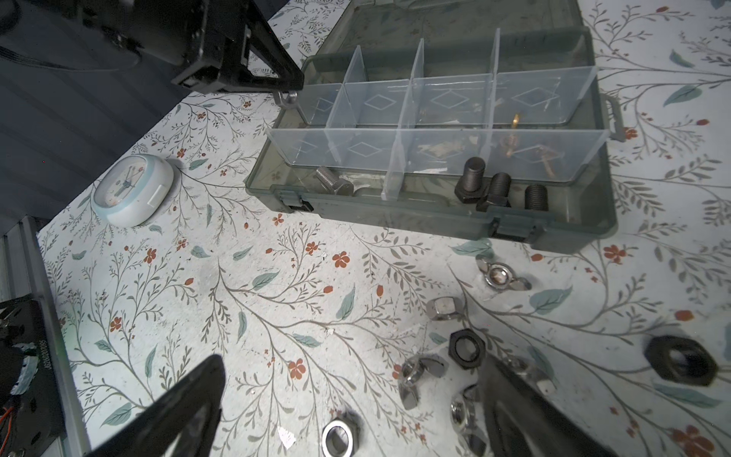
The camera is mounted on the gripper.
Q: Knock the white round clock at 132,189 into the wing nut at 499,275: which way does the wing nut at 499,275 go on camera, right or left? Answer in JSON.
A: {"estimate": "right"}
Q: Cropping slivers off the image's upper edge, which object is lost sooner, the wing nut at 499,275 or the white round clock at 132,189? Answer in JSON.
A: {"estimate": "the white round clock"}
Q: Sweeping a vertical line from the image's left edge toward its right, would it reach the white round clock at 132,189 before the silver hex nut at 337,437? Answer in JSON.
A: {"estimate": "yes"}
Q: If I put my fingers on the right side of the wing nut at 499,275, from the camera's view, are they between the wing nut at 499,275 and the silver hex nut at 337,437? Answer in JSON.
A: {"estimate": "no"}
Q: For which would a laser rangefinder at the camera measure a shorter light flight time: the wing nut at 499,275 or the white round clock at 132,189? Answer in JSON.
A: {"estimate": "the wing nut"}
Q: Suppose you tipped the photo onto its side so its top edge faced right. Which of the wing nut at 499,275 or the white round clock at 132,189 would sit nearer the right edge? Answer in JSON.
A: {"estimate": "the white round clock"}
